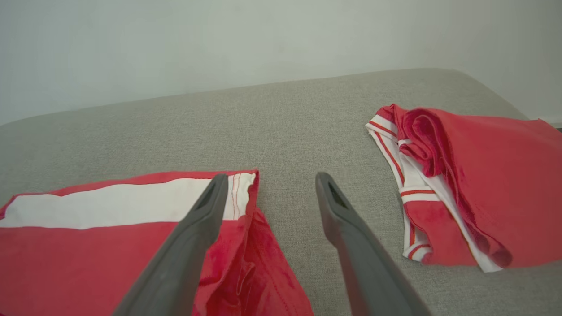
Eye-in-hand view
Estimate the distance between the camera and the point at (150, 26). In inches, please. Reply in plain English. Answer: The depth at the point at (150, 26) is 19.2in.
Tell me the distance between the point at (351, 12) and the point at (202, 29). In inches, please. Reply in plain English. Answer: The direct distance between the point at (351, 12) and the point at (202, 29) works out to 12.4in.
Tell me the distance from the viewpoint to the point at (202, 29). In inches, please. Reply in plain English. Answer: The z-distance from the camera to the point at (202, 29) is 19.3in.
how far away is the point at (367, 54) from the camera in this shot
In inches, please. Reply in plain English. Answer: In this image, the depth of the point at (367, 54) is roughly 20.3in.
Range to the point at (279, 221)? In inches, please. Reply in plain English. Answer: The camera is separated from the point at (279, 221) by 7.7in.
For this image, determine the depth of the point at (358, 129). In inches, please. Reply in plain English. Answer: The picture puts the point at (358, 129) at a depth of 10.7in.
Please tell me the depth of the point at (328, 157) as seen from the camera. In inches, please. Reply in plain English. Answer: The point at (328, 157) sits 9.5in from the camera.
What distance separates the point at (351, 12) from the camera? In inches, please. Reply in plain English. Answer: The distance between the lens and the point at (351, 12) is 18.2in.
